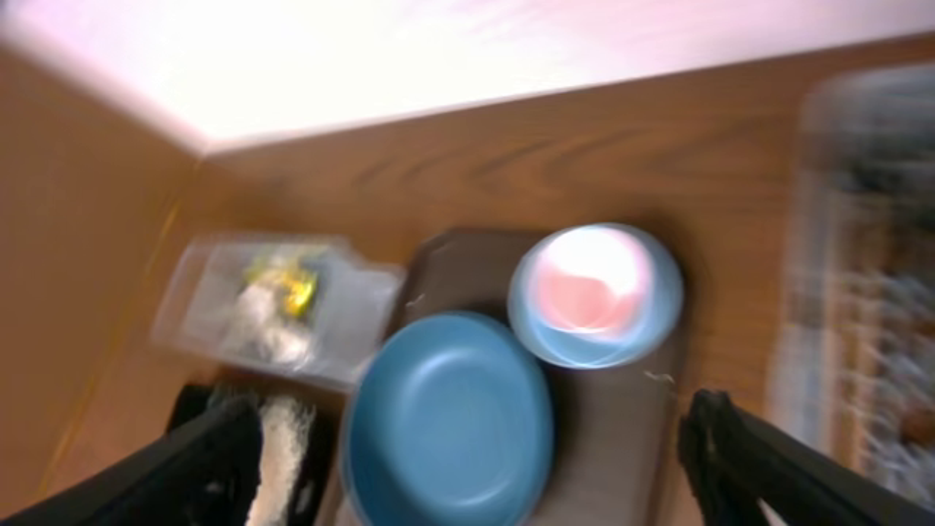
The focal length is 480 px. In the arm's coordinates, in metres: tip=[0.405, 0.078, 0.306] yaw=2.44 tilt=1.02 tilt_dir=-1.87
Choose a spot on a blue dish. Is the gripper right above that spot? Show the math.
Blue dish: pixel (446, 439)
Going straight down, the gripper lands at: (699, 485)
Error right in the image ~ -0.211 m
Error up in the image ~ 0.042 m
Image right, in the arm's axes = (cos(yaw), sin(yaw)) = (cos(2.44), sin(2.44)) = (-0.764, 0.645)
Image up, in the arm's axes = (-sin(yaw), cos(yaw)) = (-0.645, -0.764)
Move = error right * image right + error up * image up = -0.211 * (-0.764, 0.645) + 0.042 * (-0.645, -0.764) = (0.134, -0.168) m
New position = tip + move = (0.405, 0.078) + (0.134, -0.168) = (0.539, -0.090) m
Distance to move = sqrt(0.134**2 + (-0.168)**2) = 0.215 m
Lined up (within 0.02 m)? 0.215 >= 0.02, so no
